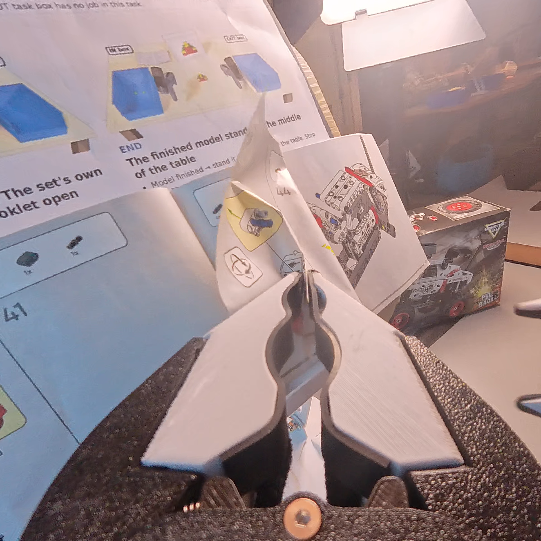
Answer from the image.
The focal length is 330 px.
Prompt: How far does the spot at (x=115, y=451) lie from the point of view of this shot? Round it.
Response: 7 cm.

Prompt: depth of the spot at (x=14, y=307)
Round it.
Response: 15 cm.

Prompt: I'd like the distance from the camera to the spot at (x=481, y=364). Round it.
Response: 35 cm.

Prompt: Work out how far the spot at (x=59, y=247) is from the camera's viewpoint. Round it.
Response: 16 cm.

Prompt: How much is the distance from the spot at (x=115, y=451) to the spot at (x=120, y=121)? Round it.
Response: 17 cm.

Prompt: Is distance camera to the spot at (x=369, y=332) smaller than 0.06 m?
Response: No.

